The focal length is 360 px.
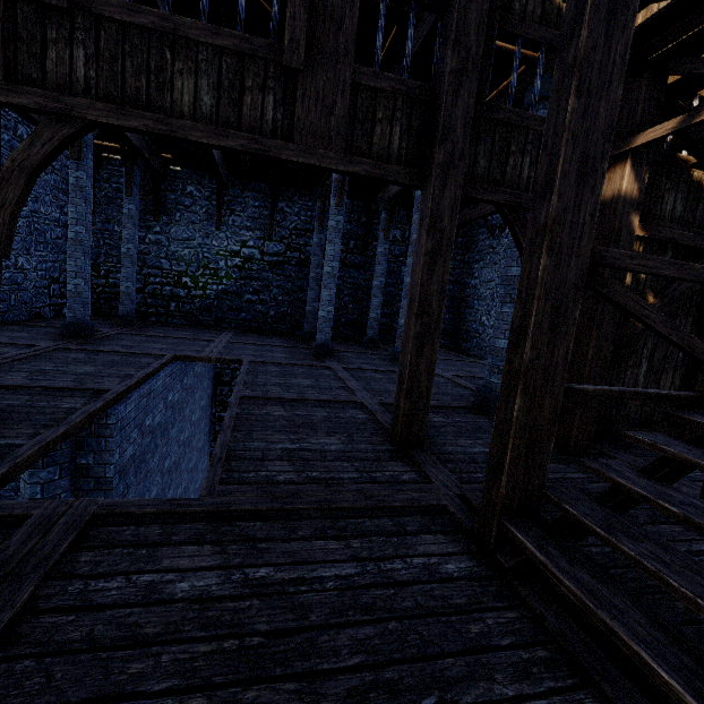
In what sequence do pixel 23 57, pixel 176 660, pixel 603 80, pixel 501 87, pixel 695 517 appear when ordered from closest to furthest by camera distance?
pixel 176 660 → pixel 695 517 → pixel 603 80 → pixel 23 57 → pixel 501 87

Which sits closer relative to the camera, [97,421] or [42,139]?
[42,139]

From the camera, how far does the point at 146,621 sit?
69.3 inches

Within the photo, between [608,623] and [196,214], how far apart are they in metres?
16.0

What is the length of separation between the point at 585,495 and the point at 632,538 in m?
0.47

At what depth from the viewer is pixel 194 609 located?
6.10 feet

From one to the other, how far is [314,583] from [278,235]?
14603 mm

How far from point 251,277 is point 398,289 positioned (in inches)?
250

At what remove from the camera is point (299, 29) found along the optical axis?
11.4 feet

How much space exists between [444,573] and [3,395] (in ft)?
18.0

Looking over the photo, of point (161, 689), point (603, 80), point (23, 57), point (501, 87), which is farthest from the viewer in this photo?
point (501, 87)

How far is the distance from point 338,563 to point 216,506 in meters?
1.02

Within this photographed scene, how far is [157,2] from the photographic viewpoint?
5.02 meters

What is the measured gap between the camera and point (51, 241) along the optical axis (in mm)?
11942

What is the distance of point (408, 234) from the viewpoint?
53.1 ft

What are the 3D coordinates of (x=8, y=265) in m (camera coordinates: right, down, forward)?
(-9.60, -2.42, 10.04)

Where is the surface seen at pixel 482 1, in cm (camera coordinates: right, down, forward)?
(132, -353, 364)

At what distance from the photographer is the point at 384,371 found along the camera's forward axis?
30.2 feet

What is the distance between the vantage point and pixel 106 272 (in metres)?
13.8

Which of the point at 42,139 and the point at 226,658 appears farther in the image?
the point at 42,139

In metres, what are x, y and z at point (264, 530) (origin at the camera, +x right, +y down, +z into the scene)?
(-0.61, 1.25, 2.54)

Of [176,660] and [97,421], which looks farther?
[97,421]

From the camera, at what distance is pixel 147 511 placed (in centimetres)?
255
